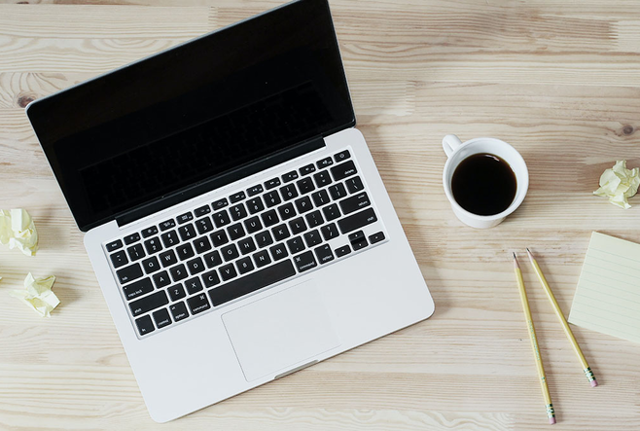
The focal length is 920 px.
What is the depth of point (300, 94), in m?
0.965
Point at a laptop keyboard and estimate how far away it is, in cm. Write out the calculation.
Pixel: (244, 243)
Edge pixels: (122, 290), (367, 195)
Span in pixels = sqrt((367 - 122)^2 + (290 - 195)^2) = 263 px
True span ≈ 27.6 cm
Distance from the camera = focal length * true span / span in pixels = 920 * 27.6 / 263 = 96.5 cm
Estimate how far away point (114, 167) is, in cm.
95.9
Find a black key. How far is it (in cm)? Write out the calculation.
Pixel: (252, 282)
Edge pixels: (211, 299), (293, 266)
Span in pixels = sqrt((293 - 211)^2 + (299 - 266)^2) = 88 px
True span ≈ 9.2 cm
Distance from the camera = focal length * true span / span in pixels = 920 * 9.2 / 88 = 96.2 cm
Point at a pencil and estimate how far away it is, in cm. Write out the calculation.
Pixel: (535, 342)
Edge pixels: (514, 253), (552, 422)
Span in pixels = sqrt((552 - 514)^2 + (422 - 253)^2) = 173 px
True span ≈ 18.0 cm
Distance from the camera = focal length * true span / span in pixels = 920 * 18.0 / 173 = 95.7 cm
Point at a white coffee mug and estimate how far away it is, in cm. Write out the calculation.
Pixel: (483, 148)
Edge pixels: (453, 134), (504, 218)
Span in pixels = sqrt((504 - 453)^2 + (218 - 134)^2) = 98 px
True span ≈ 10.0 cm
Distance from the camera = focal length * true span / span in pixels = 920 * 10.0 / 98 = 93.9 cm
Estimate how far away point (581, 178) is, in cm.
100.5
